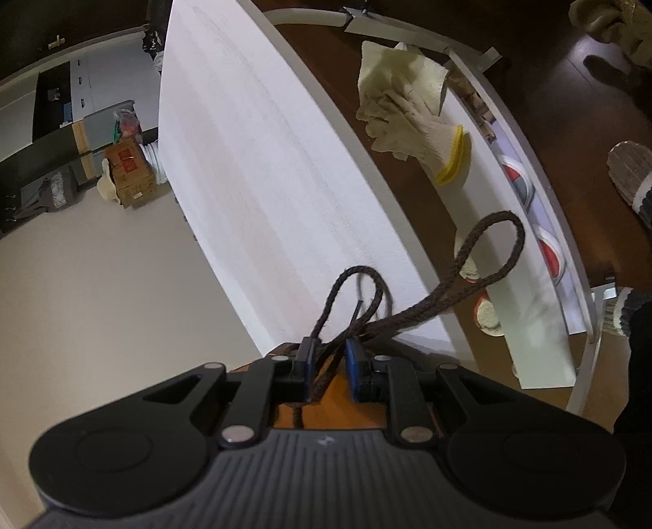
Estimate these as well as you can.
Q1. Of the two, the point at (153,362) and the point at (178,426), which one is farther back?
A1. The point at (153,362).

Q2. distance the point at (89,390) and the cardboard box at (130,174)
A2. About 4.1 feet.

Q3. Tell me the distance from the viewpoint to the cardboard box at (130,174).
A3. About 4.7 feet.

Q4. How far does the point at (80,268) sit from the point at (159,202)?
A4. About 2.2 feet.

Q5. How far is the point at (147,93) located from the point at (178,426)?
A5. About 7.9 feet.

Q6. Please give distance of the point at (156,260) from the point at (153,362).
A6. About 2.0 feet.

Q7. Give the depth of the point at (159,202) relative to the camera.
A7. About 5.6 feet.

